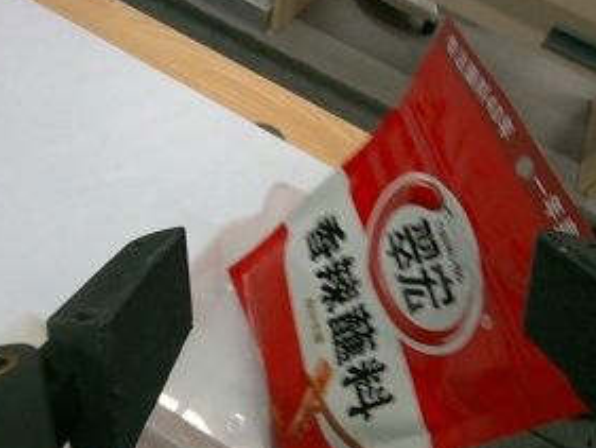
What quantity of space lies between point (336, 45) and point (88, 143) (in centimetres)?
137.6

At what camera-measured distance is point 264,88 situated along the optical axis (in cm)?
50.4

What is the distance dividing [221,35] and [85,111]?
4.056 feet

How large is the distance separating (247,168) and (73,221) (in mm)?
144

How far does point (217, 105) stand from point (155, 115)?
5.8 cm

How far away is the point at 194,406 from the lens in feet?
0.943

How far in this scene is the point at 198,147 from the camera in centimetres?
41.1

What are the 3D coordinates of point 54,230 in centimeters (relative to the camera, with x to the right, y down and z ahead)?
(-17.6, 0.5, 33.9)

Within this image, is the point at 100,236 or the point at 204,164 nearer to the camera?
the point at 100,236

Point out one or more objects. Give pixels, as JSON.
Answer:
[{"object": "red seasoning packet", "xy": [421, 321]}]

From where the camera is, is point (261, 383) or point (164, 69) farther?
point (164, 69)

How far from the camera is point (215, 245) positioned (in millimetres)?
312

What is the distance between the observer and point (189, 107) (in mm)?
438

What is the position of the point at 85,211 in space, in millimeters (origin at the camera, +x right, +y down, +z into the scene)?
(-159, -10, 353)

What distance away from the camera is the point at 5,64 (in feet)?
1.394

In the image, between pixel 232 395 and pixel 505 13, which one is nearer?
pixel 232 395

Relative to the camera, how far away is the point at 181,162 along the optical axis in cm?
39.8

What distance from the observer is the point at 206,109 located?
44.1 cm
